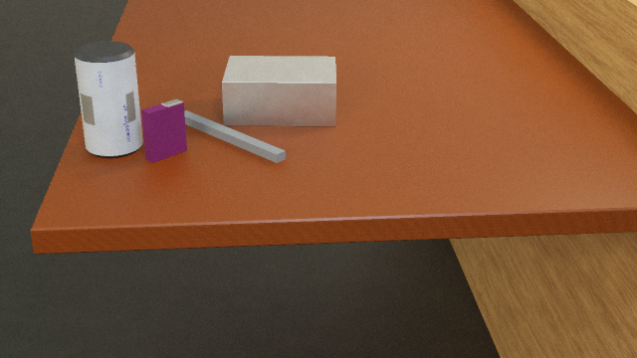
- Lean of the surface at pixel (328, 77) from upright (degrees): 90°
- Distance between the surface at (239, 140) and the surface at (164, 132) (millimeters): 91mm
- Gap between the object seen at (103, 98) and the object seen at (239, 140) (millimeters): 70mm
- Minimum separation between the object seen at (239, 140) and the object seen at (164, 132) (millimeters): 49mm
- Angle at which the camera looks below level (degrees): 27°
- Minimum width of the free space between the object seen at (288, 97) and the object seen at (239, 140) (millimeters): 15mm
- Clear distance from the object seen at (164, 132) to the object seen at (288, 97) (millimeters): 79mm
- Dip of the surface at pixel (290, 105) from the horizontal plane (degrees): 90°
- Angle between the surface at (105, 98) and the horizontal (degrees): 90°
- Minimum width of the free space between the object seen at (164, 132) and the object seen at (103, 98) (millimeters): 20mm
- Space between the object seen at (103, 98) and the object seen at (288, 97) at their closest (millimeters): 106mm
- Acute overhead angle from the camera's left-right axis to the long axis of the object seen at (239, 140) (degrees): 43°
